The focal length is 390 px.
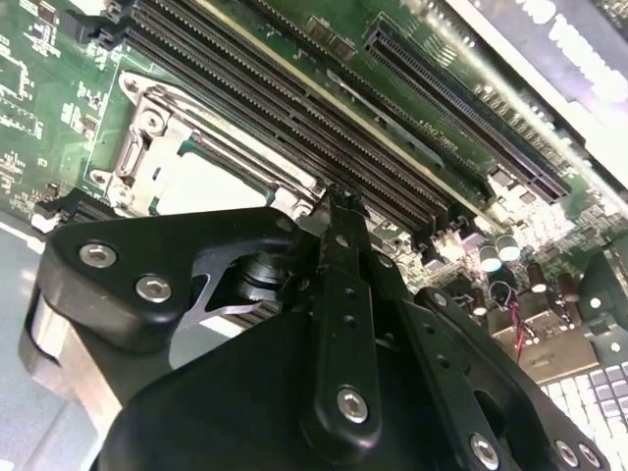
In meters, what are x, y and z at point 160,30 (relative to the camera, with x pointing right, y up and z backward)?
(-0.049, 0.066, -0.125)

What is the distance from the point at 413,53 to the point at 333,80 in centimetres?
2.7

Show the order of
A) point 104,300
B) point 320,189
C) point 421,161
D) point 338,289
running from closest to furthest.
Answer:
point 104,300, point 338,289, point 421,161, point 320,189

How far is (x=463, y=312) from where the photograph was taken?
0.114 metres

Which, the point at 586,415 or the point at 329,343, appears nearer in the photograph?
the point at 329,343

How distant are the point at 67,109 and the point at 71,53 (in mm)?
25

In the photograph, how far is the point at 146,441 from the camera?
5.1cm

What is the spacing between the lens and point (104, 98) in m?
0.149

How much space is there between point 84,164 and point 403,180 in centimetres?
14.1

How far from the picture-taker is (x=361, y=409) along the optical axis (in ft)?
0.205

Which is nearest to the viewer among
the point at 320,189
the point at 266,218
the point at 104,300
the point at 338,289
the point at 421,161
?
the point at 104,300

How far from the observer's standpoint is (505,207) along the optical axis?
15.4 cm

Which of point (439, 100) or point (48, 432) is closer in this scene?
point (439, 100)

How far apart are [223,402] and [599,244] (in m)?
0.169

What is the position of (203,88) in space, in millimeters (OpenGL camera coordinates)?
(-39, 52, -138)

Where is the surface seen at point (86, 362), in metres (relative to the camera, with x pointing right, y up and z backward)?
(-0.039, -0.022, -0.066)

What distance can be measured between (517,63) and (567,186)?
0.101m

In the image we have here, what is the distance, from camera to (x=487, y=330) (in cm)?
19.3

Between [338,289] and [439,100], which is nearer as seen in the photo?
[338,289]

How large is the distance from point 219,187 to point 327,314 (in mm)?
98

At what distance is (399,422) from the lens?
0.231ft

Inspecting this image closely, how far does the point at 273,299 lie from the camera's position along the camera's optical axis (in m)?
0.113

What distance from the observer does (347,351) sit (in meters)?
0.073
